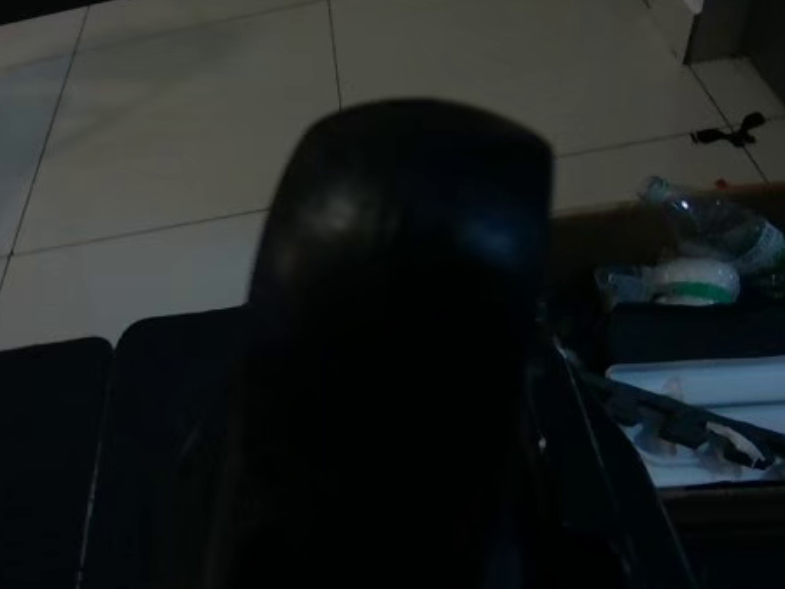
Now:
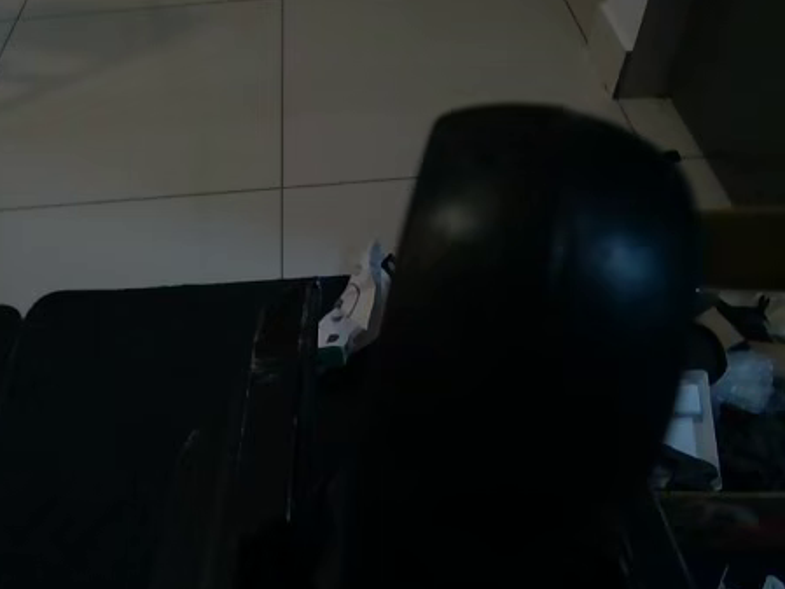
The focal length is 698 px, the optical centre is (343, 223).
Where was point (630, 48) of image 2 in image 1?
[698, 9]
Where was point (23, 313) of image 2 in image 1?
[114, 344]
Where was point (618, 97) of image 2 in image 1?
[688, 62]
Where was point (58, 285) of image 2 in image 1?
[144, 313]
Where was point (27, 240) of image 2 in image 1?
[109, 270]
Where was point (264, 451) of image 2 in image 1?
on the gripper
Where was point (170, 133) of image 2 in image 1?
[234, 150]
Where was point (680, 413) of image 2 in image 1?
out of view
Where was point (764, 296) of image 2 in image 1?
out of view
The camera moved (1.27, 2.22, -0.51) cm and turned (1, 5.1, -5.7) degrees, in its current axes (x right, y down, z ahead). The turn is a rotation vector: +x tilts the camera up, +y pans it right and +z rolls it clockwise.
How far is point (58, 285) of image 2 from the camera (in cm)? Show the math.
Match in image 1: (144, 313)
Lens distortion: small
Corrected for the turn = (144, 313) rotated by (-1, -5.1, 5.7) degrees = (65, 304)
Disparity in y = 304 - 285 = 19 px
Pixels from centre = 304 - 223 = 81 px
Depth = (focal length * move down - pixels from centre * move ahead) / disparity = (698 * 2.22 - 81 * (-0.51)) / 19 = (1549.56 - (-41.31)) / 19 = 1590.87 / 19 = 83.7 cm
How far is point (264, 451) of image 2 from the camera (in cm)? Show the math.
Match in image 1: it moves with the camera, so can't triangulate
Depth by eye ~ 7.3 cm
